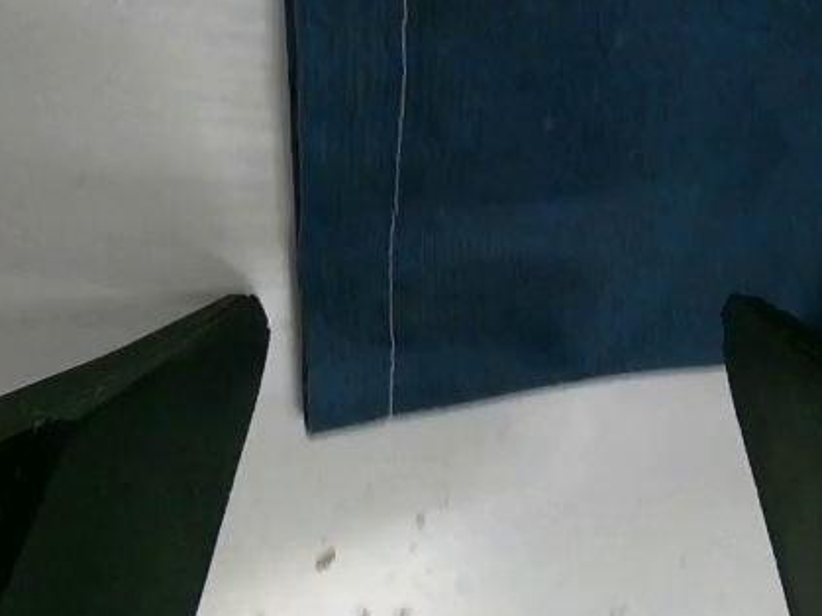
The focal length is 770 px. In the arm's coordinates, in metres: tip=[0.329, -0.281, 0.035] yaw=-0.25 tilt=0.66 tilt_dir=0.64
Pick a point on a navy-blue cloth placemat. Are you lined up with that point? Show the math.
Navy-blue cloth placemat: at (775, 20)
Going straight down, the gripper lands at: (453, 269)
Gap right in the picture ≈ 0.079 m
Gap up in the picture ≈ 0.049 m
Picture right, in the arm's axes = (cos(yaw), sin(yaw)) = (cos(-0.25), sin(-0.25)) = (0.969, -0.247)
Picture up, in the arm's axes = (-sin(yaw), cos(yaw)) = (0.247, 0.969)
Move = gap right * picture right + gap up * picture up = 0.079 * (0.969, -0.247) + 0.049 * (0.247, 0.969) = (0.089, 0.028) m
Goal = tip + move = (0.329, -0.281) + (0.089, 0.028) = (0.418, -0.253) m
Distance to move = sqrt(0.089^2 + 0.028^2) = 0.093 m
Lined up (within 0.02 m)? 0.093 >= 0.02, so no
